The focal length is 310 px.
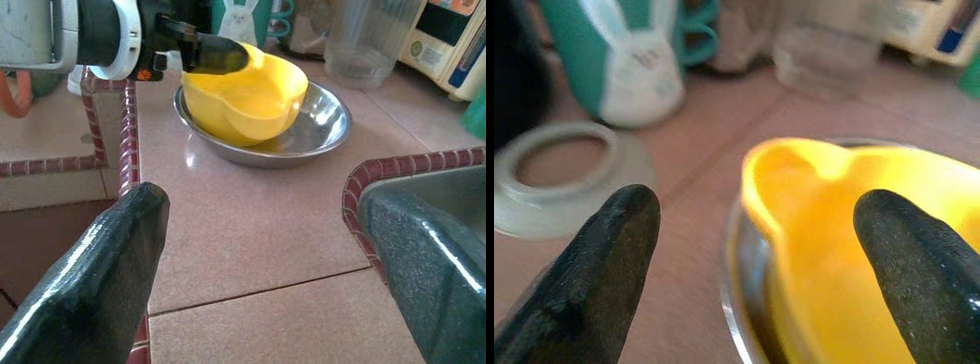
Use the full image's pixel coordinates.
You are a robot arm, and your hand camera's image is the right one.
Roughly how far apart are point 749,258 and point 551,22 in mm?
170

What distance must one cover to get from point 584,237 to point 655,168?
0.129 metres

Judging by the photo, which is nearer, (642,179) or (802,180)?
(802,180)

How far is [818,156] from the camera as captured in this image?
128mm

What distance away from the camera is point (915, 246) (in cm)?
6.9

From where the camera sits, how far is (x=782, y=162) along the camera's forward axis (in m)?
0.124

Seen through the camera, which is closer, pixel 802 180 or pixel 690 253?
pixel 802 180

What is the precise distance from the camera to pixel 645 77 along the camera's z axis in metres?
0.187

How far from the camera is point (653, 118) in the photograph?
0.213 meters

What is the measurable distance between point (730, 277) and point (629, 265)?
79 mm

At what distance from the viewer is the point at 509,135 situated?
191mm

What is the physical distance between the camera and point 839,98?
27.1 centimetres

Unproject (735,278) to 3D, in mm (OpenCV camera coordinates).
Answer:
(-1, 46, 145)

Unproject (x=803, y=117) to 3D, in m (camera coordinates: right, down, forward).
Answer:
(0.055, -0.056, 0.251)

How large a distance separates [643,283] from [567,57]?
15.9cm

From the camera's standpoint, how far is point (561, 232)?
15.8cm

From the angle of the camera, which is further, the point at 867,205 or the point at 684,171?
the point at 684,171
